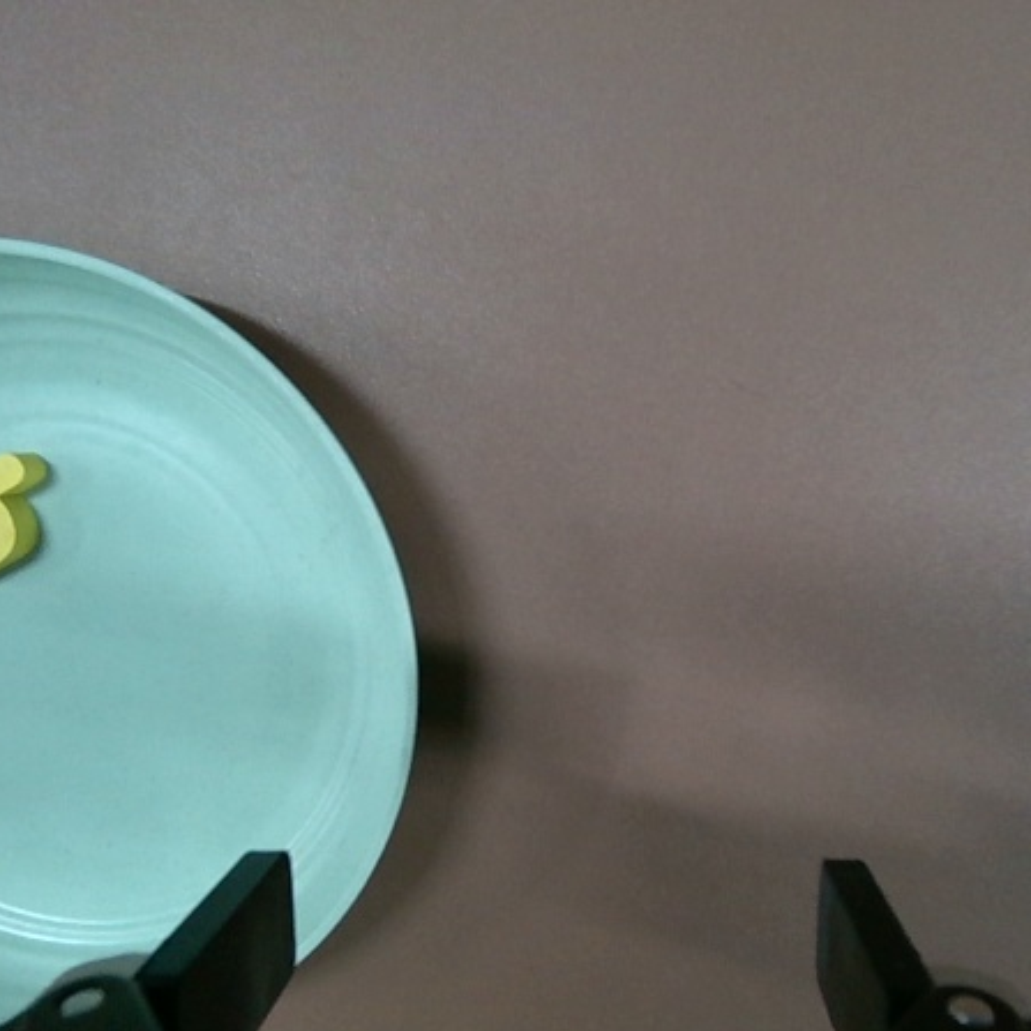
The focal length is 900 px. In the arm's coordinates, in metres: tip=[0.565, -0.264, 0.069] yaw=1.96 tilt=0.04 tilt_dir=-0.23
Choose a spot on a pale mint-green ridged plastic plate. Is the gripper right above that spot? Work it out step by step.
Pale mint-green ridged plastic plate: pixel (178, 693)
Where the gripper would land: (582, 761)
Offset right in the image ~ -0.107 m
Offset up in the image ~ 0.021 m
Image right, in the arm's axes = (cos(yaw), sin(yaw)) = (cos(1.96), sin(1.96)) = (-0.379, 0.925)
Image up, in the arm's axes = (-sin(yaw), cos(yaw)) = (-0.925, -0.379)
Move = offset right * image right + offset up * image up = -0.107 * (-0.379, 0.925) + 0.021 * (-0.925, -0.379) = (0.021, -0.107) m
New position = tip + move = (0.565, -0.264) + (0.021, -0.107) = (0.586, -0.371) m
Distance to move = sqrt(0.021**2 + (-0.107)**2) = 0.109 m
Lined up (within 0.02 m)? 0.109 >= 0.02, so no
